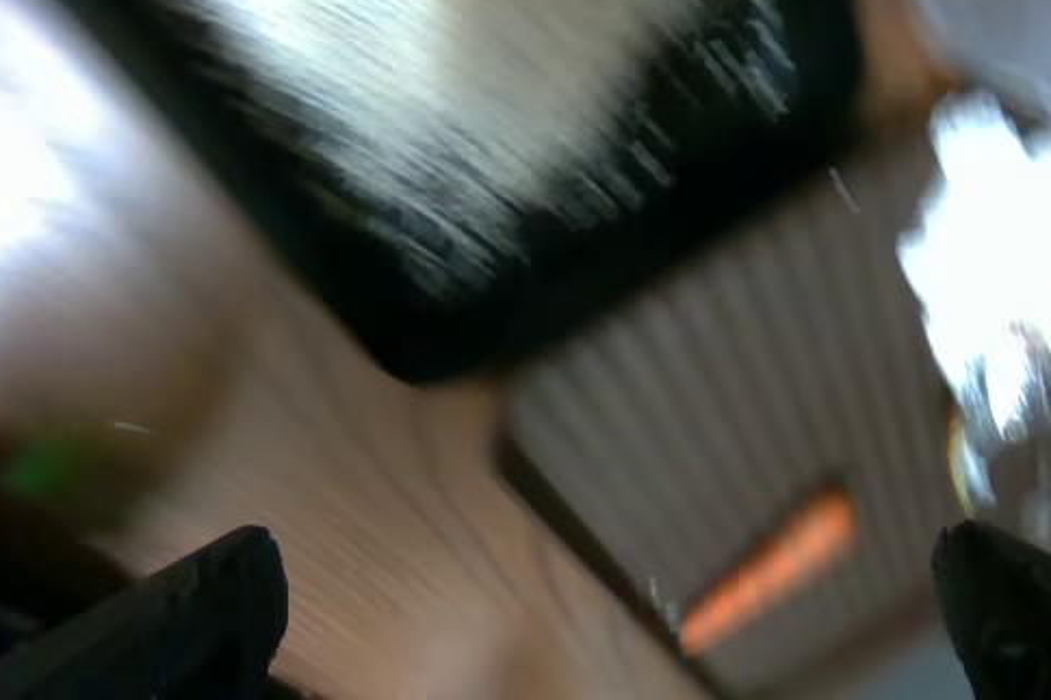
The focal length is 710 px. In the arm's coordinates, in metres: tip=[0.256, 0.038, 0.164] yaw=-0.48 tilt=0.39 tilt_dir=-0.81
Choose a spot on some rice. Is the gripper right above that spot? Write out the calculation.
Rice: at (492, 70)
Spot straight below the gripper: (415, 144)
Offset right in the picture ≈ 0.027 m
Offset up in the picture ≈ 0.022 m
Picture right, in the arm's axes = (cos(yaw), sin(yaw)) = (cos(-0.48), sin(-0.48)) = (0.887, -0.462)
Picture up, in the arm's axes = (-sin(yaw), cos(yaw)) = (0.462, 0.887)
Move = offset right × picture right + offset up × picture up = 0.027 × (0.887, -0.462) + 0.022 × (0.462, 0.887) = (0.034, 0.007) m
Target = tip + move = (0.256, 0.038) + (0.034, 0.007) = (0.290, 0.045) m
Distance to move = √(0.034² + 0.007²) = 0.035 m
Lined up (within 0.02 m)? 0.035 ≥ 0.02, so no
